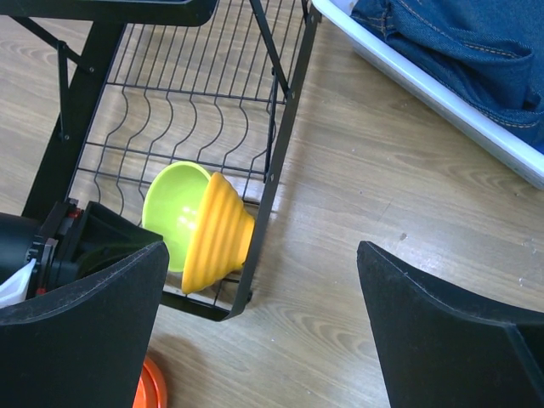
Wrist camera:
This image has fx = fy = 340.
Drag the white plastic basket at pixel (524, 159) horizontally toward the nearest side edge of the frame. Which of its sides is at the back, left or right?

Left.

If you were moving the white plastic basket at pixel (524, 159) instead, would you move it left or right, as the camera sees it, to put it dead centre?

Left.

